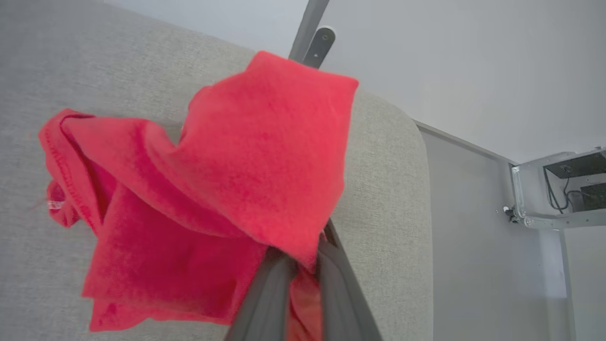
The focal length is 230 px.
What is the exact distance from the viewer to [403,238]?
0.928 ft

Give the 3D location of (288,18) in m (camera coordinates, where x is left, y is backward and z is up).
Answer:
(0.024, -0.424, 0.276)

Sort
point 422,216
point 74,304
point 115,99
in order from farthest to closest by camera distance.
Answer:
1. point 422,216
2. point 115,99
3. point 74,304

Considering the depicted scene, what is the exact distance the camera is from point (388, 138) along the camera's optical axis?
12.69 inches

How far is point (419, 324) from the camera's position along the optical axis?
0.839ft

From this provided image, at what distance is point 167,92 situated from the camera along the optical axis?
238 mm

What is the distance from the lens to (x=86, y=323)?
16.6 cm

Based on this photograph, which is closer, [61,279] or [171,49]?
[61,279]

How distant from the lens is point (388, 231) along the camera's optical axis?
277 mm

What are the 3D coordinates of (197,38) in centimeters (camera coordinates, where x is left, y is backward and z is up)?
(12.2, -27.3, 15.5)

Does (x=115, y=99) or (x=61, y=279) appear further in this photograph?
(x=115, y=99)

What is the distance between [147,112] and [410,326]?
355 mm

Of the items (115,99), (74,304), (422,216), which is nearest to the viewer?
(74,304)

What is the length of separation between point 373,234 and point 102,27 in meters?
0.374

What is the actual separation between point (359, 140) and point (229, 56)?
0.191m

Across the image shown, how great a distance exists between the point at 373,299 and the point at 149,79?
328 millimetres

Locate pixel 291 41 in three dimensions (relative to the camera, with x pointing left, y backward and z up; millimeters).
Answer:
(20, -471, 258)

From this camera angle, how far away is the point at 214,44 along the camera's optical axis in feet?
0.915

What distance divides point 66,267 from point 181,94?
7.02 inches

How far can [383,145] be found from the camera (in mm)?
315

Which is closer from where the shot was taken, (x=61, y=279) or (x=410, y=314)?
(x=61, y=279)

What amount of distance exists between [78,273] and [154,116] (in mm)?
146

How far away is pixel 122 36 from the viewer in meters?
0.243
